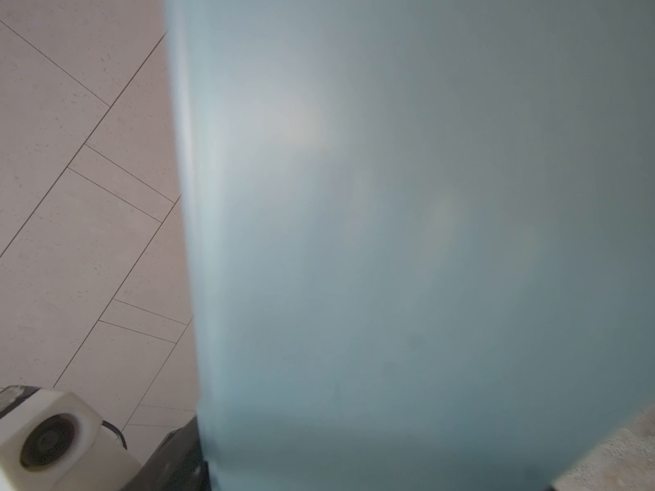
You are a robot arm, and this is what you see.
point <144, 357> rearward offset from point <126, 98> - 9.3 cm.
point <15, 354> depth value - 39.4 cm.
Euclidean point <144, 357>–point <41, 294> - 18.2 cm.
closer to viewer point <144, 380> vs point <41, 294> - Point <41, 294>.
closer one (point <461, 456>, point <13, 366>) - Point <461, 456>.
